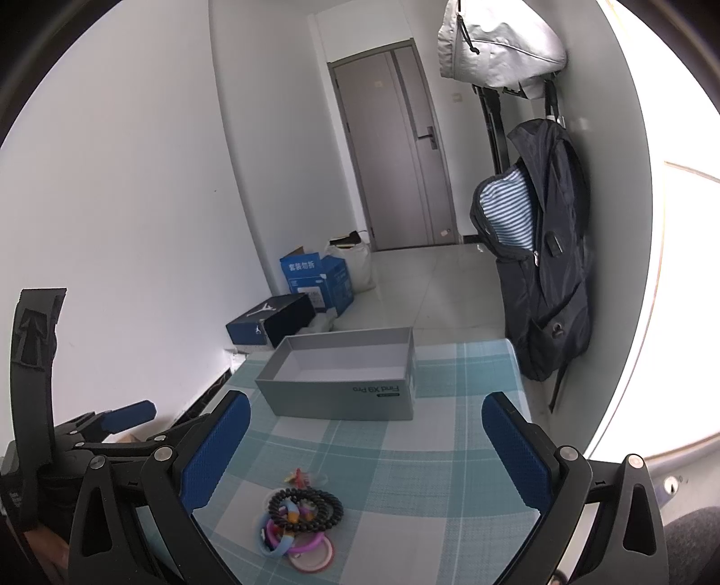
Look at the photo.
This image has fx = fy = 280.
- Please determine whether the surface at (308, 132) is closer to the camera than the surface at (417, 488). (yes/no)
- No
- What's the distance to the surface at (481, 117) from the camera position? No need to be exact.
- 1.7 m
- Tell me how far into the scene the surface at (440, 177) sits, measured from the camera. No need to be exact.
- 2.1 m
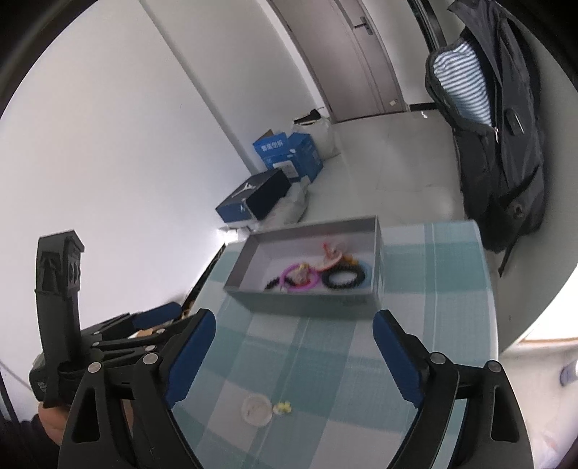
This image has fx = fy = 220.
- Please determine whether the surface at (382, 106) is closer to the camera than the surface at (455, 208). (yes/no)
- No
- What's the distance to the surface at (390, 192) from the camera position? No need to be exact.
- 1.0 m
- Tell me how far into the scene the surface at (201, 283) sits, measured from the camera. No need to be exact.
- 1.1 m
